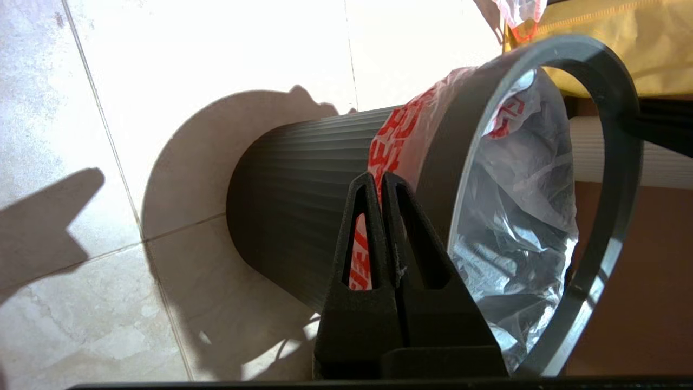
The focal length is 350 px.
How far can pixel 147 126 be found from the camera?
331 millimetres

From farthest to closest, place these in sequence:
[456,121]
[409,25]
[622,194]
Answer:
[409,25]
[622,194]
[456,121]

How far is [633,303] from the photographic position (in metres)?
0.962

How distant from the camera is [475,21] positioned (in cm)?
66.7

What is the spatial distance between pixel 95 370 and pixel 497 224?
0.379 meters

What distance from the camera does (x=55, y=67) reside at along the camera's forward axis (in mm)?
286

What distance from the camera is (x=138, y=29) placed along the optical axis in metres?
0.319

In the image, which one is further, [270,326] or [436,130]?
[270,326]

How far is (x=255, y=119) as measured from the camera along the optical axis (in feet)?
1.312

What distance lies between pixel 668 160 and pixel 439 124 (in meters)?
0.794

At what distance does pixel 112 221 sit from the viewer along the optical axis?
1.056ft

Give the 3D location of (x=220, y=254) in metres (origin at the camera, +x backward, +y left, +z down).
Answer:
(-0.391, 0.138, 0.061)

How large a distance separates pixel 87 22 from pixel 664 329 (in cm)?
131.9

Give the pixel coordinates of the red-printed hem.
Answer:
[400,136]

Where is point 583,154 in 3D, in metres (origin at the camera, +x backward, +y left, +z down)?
(-0.777, -0.530, -0.099)

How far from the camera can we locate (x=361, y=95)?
19.73 inches

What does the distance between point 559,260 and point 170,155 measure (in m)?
0.365

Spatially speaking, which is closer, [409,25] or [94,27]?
[94,27]
